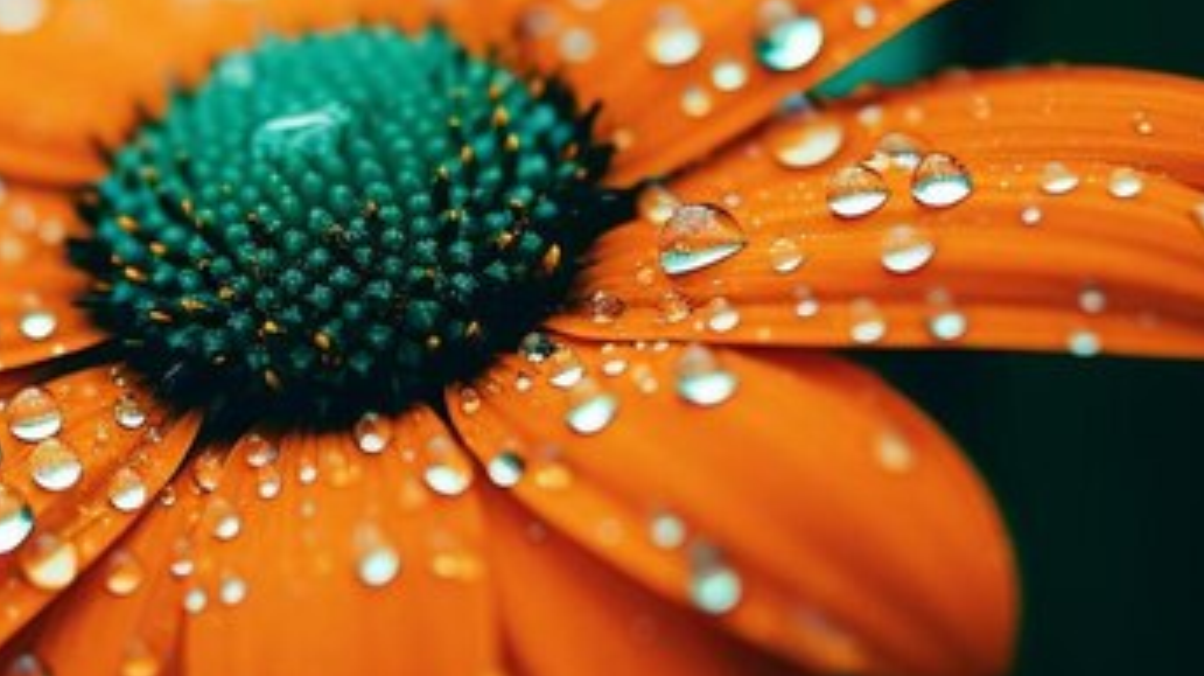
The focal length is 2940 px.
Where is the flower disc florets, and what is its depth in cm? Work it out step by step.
Pixel: (341, 222)
Endpoints: (89, 299), (607, 152)
Apparent size = sqrt((607 - 89)^2 + (299 - 152)^2) = 538 px
Physical size: about 1.9 cm
Depth = focal length * physical size / apparent size = 2940 * 1.9 / 538 = 10.4 cm
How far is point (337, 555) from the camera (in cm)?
8.9
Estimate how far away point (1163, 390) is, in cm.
11.1
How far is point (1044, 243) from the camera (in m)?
0.088
